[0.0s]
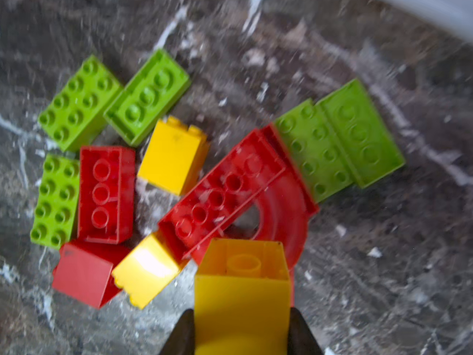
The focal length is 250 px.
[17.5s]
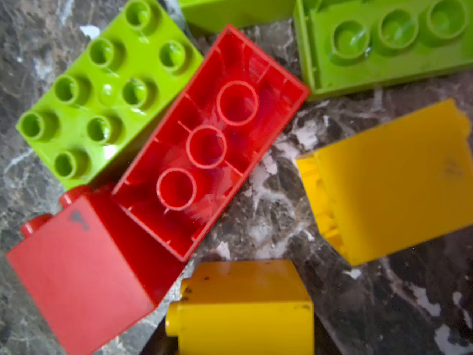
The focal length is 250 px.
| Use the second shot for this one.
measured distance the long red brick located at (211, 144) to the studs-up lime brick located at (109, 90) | 1.5 inches. |
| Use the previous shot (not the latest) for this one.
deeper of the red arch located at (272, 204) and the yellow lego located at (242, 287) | The red arch. |
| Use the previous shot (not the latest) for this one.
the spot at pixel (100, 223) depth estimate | 7.1 inches. |
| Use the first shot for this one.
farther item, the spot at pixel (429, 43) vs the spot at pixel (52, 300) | The spot at pixel (52, 300). |
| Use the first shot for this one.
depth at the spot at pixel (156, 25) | 7.8 inches. |
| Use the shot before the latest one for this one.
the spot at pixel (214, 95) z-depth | 7.6 inches. |
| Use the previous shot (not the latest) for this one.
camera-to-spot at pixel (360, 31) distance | 7.1 inches. |
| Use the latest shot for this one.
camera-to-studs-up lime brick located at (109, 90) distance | 3.3 inches. |
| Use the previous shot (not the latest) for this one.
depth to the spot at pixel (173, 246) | 6.8 inches. |
